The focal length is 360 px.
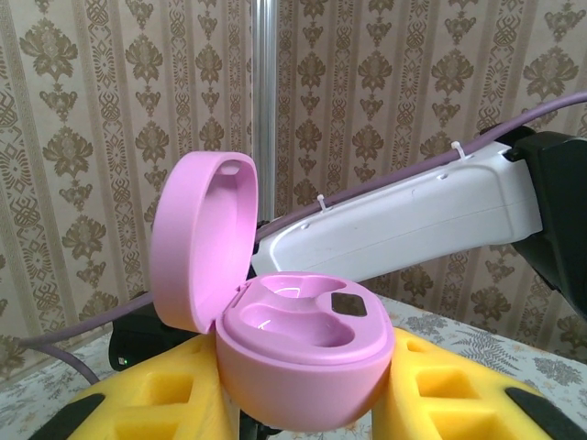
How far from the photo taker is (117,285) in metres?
0.633

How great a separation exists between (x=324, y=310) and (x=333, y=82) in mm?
722

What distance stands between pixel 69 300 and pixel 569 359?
80.4cm

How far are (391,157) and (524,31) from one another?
11.15 inches

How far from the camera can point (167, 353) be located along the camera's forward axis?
77mm

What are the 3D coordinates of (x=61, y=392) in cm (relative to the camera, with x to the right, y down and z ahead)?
(-31.4, 23.1, 47.3)

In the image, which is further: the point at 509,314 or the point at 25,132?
the point at 509,314

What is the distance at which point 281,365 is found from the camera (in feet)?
0.203

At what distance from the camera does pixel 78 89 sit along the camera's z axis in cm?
51.1

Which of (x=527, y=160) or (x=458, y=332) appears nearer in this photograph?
(x=527, y=160)

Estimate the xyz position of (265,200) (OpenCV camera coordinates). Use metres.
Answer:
(-0.078, -0.051, 0.897)

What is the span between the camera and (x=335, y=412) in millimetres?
66

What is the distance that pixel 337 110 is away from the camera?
2.439 feet

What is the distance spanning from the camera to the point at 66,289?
1.831 feet

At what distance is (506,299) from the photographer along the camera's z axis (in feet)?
2.145

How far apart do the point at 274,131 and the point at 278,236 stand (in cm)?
64.1

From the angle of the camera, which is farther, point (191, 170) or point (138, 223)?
point (138, 223)
